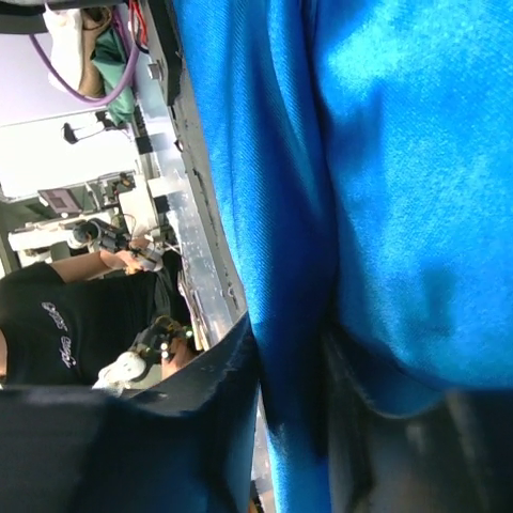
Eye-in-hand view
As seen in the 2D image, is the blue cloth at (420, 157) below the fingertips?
No.
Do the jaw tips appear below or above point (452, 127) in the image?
Below.
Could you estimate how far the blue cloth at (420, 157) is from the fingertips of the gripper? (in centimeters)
8.6 cm.
